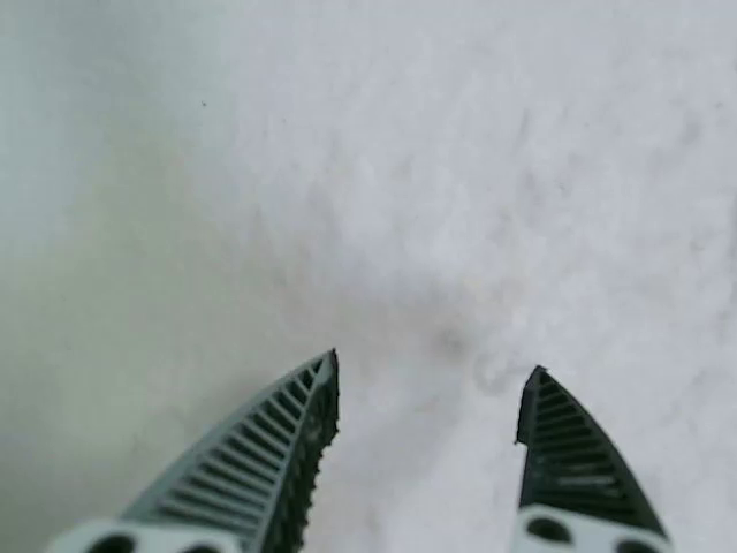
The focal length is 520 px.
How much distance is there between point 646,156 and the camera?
0.14 m

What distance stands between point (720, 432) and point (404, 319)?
0.09 m

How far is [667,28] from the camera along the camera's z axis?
0.13 m

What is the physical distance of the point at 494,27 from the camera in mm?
139

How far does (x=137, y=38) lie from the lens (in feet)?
0.49

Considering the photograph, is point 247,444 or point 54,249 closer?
point 247,444

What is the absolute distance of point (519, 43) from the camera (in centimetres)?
13.8

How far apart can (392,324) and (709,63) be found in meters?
0.10

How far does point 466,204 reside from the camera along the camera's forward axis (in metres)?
0.14

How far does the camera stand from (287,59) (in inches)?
5.74

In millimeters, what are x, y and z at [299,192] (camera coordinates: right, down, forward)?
(-16, -21, 146)

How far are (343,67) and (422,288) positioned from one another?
64 millimetres

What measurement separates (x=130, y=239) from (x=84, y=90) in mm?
45

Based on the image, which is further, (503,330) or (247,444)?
(503,330)

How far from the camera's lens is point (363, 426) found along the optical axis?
14.5 cm

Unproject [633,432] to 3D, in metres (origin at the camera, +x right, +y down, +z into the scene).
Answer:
(0.072, 0.042, 0.137)

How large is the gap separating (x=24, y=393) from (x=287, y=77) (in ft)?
0.39

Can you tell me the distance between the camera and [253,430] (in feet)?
0.31

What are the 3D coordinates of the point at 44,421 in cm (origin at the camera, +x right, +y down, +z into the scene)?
(-9.2, 4.5, 15.5)

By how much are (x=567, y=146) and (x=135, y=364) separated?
134mm

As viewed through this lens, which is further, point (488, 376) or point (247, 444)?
point (488, 376)
